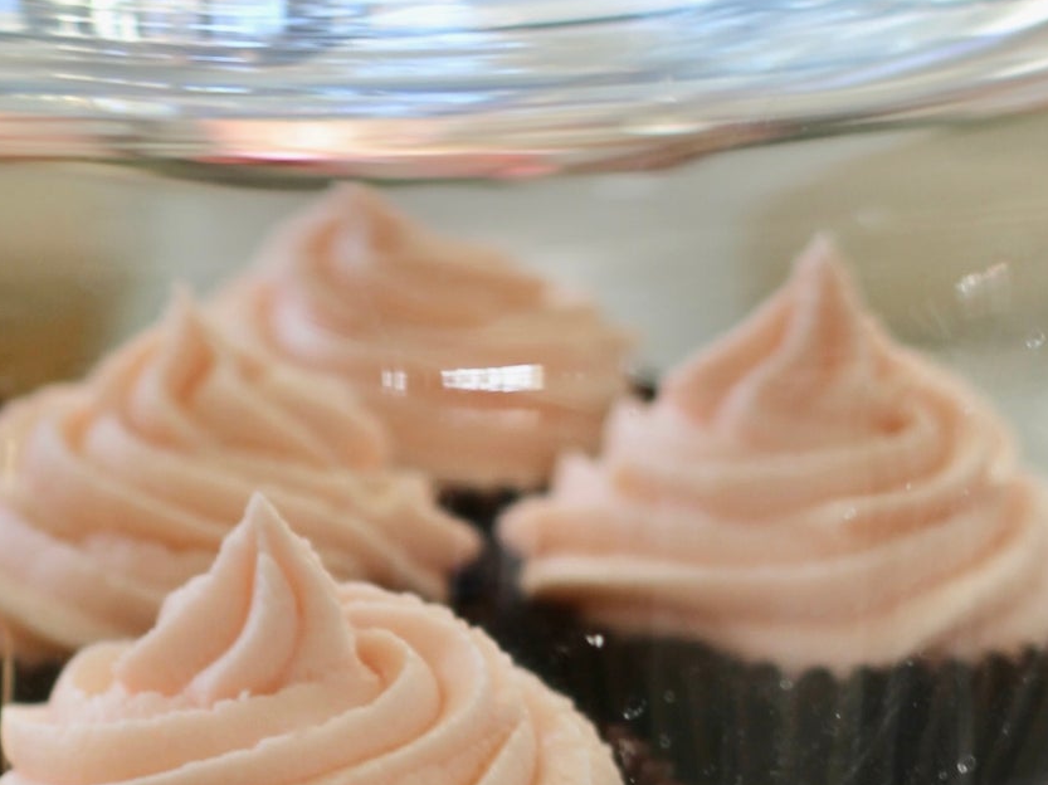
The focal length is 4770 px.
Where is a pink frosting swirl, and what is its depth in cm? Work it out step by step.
Location: (301, 761)
Edge pixels: (6, 751), (618, 773)
Size in the image = sqrt((618 - 6)**2 + (773 - 751)**2) = 612 px
Real size ~ 5.8 cm
Distance = focal length * real size / size in the image = 4770 * 5.8 / 612 = 45.2 cm
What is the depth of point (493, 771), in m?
0.453
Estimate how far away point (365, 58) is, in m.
0.447
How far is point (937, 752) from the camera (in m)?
0.477
